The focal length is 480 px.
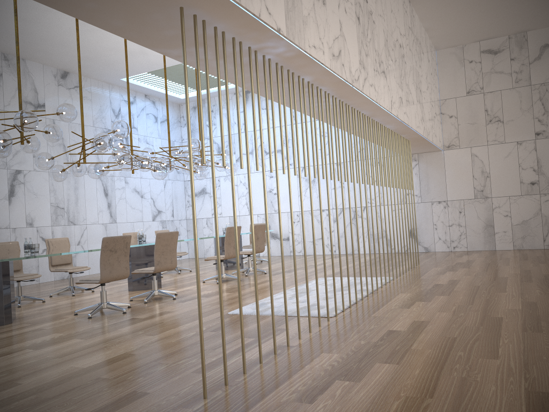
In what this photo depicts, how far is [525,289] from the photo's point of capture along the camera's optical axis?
19.3 feet

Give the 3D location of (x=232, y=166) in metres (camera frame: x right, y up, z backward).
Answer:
(-0.30, 0.28, -3.40)

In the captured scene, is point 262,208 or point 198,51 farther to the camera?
point 262,208

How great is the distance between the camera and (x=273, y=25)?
3543 millimetres

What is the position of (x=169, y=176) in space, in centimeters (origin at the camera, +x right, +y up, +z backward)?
(-325, 91, -1476)

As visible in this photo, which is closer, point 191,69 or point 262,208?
point 191,69

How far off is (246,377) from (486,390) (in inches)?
59.8

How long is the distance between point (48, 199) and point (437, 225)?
9.29m

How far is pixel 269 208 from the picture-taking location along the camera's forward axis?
1398cm

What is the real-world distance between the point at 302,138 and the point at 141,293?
4600mm

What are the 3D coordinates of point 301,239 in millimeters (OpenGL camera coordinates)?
(770, -952, -13515)

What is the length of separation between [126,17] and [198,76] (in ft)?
2.17

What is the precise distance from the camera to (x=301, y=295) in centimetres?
641

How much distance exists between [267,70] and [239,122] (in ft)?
4.04

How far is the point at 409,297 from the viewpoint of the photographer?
19.3 feet

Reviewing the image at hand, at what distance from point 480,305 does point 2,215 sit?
923 centimetres

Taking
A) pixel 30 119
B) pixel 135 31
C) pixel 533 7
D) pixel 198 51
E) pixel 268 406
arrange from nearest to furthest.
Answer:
pixel 268 406
pixel 198 51
pixel 135 31
pixel 30 119
pixel 533 7

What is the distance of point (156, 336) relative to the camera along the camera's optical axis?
4.68m

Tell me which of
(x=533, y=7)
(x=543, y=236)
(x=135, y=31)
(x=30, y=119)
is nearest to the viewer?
(x=135, y=31)

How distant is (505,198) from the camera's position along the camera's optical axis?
11.1 metres

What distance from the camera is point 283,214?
13.8 meters

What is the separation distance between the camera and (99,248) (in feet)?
21.1

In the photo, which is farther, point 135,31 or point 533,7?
point 533,7
